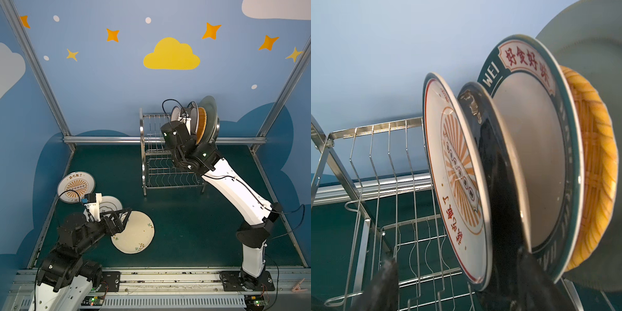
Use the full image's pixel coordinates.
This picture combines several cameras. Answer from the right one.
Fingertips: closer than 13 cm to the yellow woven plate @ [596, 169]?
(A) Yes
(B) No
(A)
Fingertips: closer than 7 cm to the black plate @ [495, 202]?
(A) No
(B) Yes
(B)
